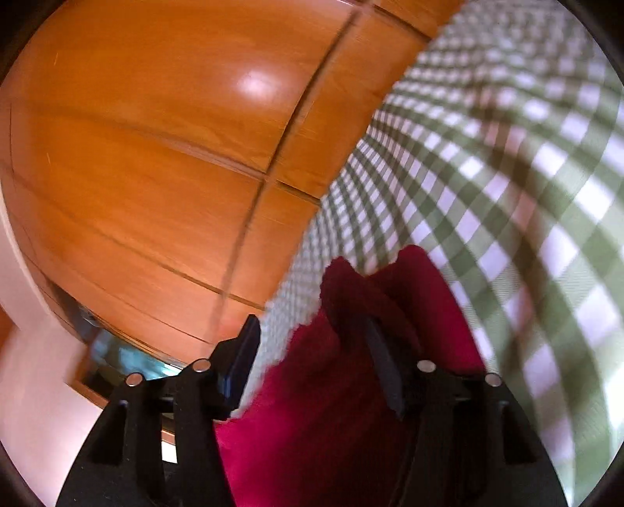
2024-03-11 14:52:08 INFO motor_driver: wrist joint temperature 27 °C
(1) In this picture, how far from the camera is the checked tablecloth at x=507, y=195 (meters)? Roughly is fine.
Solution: 0.09 m
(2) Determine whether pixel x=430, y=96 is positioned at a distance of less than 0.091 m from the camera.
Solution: no
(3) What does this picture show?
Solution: A black two-fingered gripper is at a crumpled dark red cloth on green and white checked fabric, with glossy wooden panels behind.
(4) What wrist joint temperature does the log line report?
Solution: The log line reports a wrist joint temperature of 27 °C.
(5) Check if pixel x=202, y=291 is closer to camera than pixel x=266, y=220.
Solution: no
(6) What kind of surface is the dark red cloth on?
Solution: A green and white checked fabric
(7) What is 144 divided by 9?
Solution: 16
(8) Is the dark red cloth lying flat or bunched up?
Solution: Bunched up
